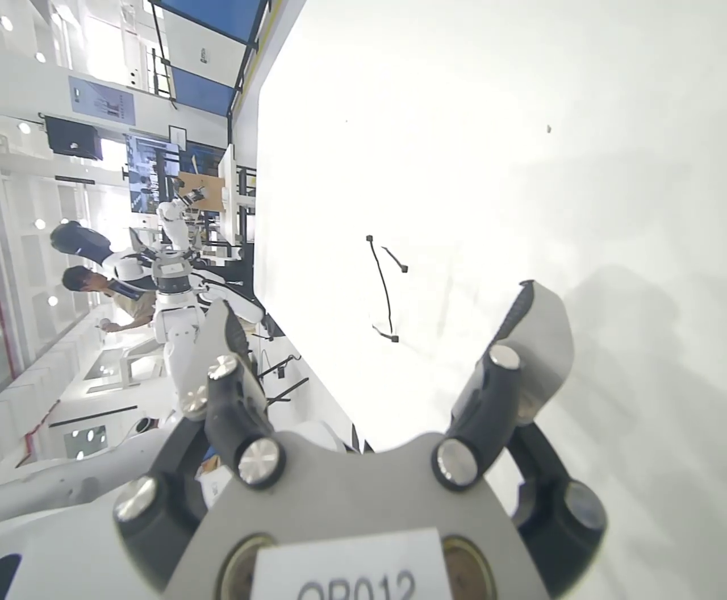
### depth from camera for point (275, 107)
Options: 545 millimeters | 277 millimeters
545 millimeters

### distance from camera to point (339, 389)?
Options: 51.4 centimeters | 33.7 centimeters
33.7 centimeters

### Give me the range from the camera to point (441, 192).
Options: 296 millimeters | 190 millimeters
190 millimeters

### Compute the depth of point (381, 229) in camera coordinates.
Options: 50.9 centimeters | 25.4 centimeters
25.4 centimeters

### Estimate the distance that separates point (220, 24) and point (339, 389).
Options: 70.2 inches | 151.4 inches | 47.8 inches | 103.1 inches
151.4 inches

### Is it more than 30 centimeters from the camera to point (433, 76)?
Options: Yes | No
No

